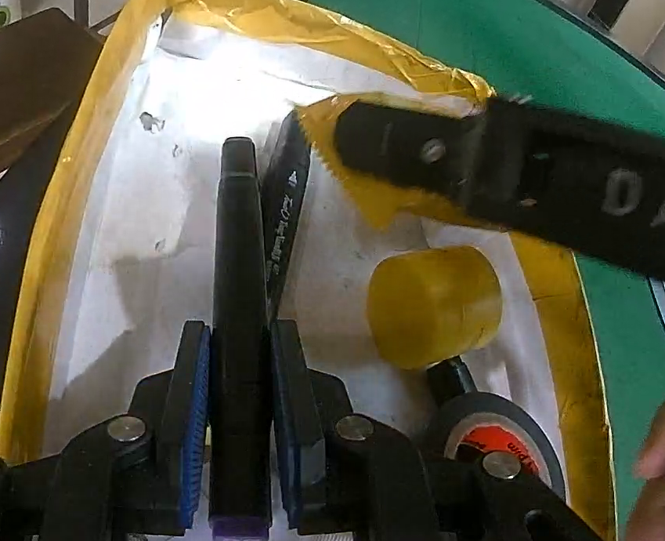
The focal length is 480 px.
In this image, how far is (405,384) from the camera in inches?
6.44

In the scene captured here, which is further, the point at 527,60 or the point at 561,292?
the point at 527,60

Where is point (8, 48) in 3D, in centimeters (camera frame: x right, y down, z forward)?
(-44.4, -30.6, 51.0)

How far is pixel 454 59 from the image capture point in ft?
1.032

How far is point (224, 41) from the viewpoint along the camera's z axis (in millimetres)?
184

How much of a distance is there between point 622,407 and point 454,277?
0.143 m

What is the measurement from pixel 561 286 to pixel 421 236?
0.064m

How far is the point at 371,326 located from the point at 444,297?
3.3cm

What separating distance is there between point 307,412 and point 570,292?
14.1 centimetres

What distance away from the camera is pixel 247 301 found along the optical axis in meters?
0.122

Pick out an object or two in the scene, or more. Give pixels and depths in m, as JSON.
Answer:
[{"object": "yellow roll", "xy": [433, 307], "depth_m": 0.143}, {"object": "black marker", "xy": [239, 292], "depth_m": 0.123}]

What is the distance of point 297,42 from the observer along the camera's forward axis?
193mm

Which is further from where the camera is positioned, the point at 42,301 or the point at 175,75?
the point at 175,75

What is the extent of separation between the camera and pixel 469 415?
0.438 ft

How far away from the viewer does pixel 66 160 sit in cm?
10.5

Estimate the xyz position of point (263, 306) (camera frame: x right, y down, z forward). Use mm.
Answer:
(-17, 9, 122)

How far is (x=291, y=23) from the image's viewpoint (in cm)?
18.7
